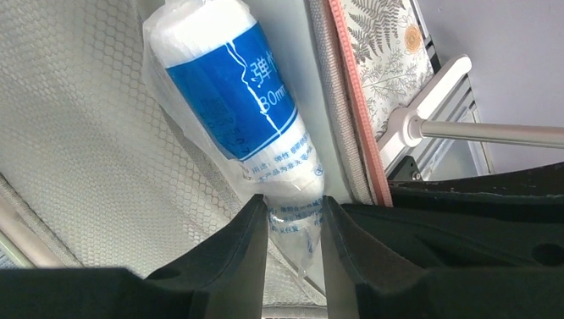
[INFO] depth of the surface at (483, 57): 59.0 cm
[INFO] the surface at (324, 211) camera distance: 12.1 cm
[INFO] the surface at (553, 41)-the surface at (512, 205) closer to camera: the surface at (512, 205)
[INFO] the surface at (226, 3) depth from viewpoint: 11.1 cm
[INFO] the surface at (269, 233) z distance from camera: 15.1 cm
